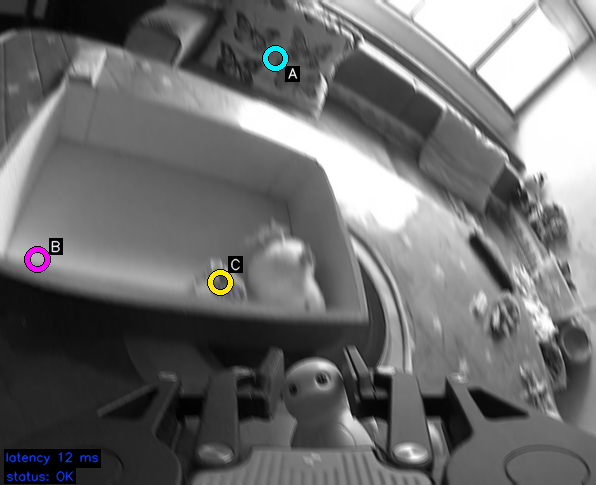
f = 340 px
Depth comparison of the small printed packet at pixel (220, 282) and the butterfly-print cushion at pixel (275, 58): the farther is the butterfly-print cushion.
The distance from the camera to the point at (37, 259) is 18.8 centimetres.
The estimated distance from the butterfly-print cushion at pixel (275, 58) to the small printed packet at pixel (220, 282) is 138.8 centimetres.
